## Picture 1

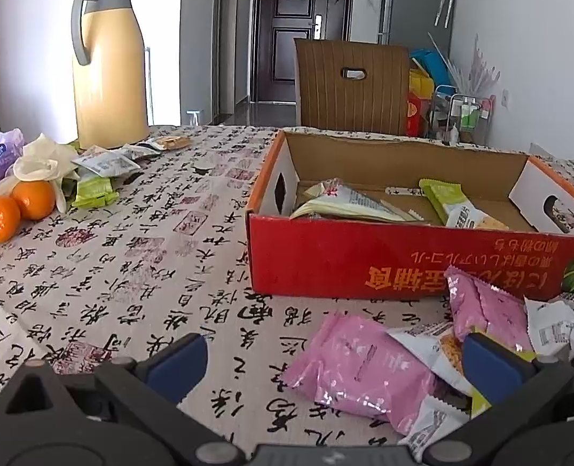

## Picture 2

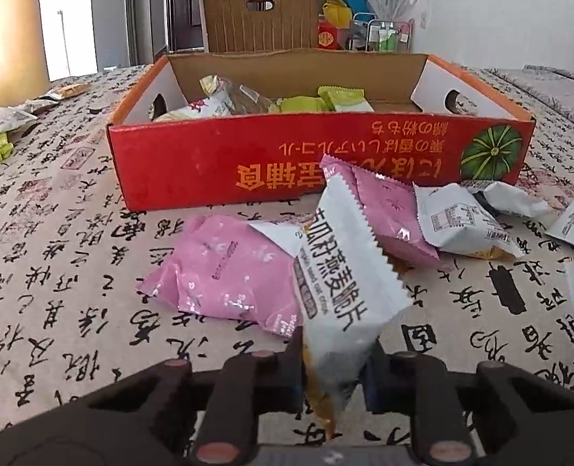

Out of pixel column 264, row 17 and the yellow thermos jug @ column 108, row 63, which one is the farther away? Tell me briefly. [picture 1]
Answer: Pixel column 264, row 17, by depth.
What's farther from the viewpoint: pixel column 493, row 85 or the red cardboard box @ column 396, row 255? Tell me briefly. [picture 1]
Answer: It would be pixel column 493, row 85.
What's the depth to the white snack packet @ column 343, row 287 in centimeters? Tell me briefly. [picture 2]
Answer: 9.9 cm.
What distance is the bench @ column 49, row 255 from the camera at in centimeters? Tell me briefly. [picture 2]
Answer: Close to 24.5 cm.
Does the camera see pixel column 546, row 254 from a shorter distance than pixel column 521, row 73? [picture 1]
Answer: Yes.
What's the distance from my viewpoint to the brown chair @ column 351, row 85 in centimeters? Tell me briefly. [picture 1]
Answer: Estimated at 120.5 cm.
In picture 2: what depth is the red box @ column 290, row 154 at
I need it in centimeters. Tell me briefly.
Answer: Roughly 26.7 cm.
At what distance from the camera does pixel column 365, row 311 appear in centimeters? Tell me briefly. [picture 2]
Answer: Roughly 9.2 cm.
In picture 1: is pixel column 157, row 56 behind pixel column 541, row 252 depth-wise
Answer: Yes.
